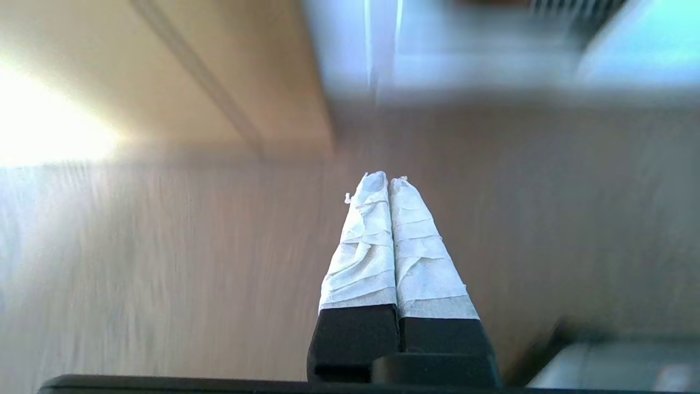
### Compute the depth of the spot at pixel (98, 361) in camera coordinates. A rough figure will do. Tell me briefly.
Roughly 72 cm from the viewpoint.

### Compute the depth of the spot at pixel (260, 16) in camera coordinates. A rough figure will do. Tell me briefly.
Roughly 37 cm from the viewpoint.

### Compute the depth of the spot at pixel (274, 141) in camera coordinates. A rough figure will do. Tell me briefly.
Roughly 69 cm from the viewpoint.

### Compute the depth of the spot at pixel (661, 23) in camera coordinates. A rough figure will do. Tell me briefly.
Roughly 57 cm from the viewpoint.

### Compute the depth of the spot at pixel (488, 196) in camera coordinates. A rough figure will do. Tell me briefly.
Roughly 75 cm from the viewpoint.

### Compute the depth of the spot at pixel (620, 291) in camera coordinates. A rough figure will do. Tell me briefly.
Roughly 69 cm from the viewpoint.

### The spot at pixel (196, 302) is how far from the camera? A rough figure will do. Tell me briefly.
73 cm, roughly.

